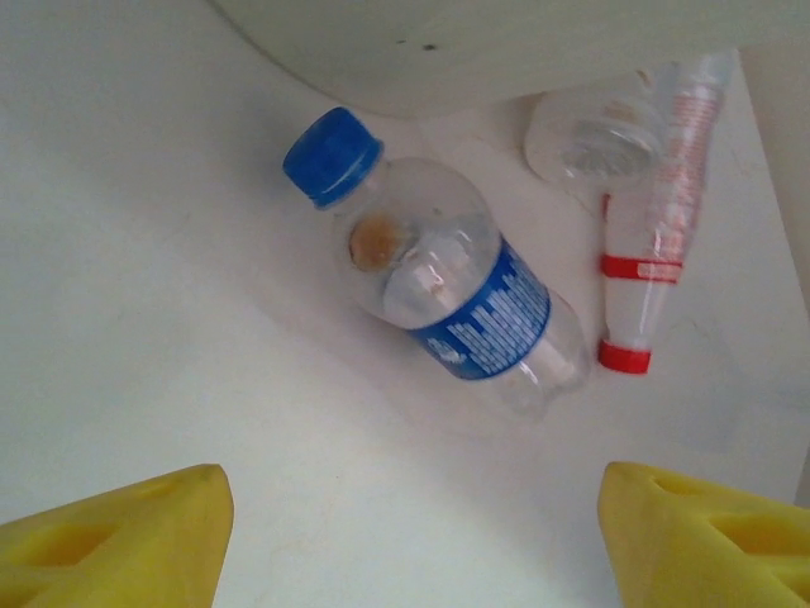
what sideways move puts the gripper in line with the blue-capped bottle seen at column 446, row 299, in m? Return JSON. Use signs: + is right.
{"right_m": 0.012}
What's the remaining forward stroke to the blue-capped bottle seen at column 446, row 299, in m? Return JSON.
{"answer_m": 0.092}
